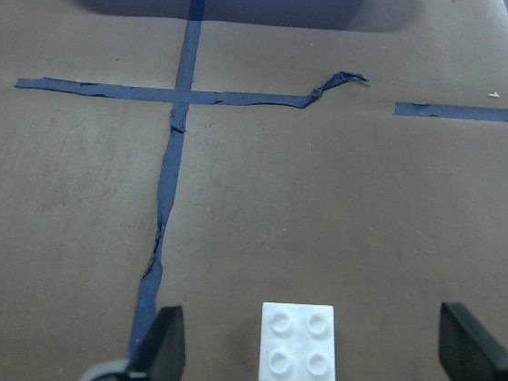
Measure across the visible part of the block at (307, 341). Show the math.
Physical span: about 3.1 cm
Edge pixels: (261, 341), (333, 341)
Span in the image = 333 - 261 = 72 px
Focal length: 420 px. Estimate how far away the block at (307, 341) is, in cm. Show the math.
Distance = focal length * physical span / span in the image = 420 * 3.1 / 72 = 18.1 cm
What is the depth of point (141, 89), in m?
0.262
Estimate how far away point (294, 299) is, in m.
0.208
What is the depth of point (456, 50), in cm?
29.6
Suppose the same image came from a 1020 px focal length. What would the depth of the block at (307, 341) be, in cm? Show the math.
Distance = focal length * physical span / span in the image = 1020 * 3.1 / 72 = 43.9 cm
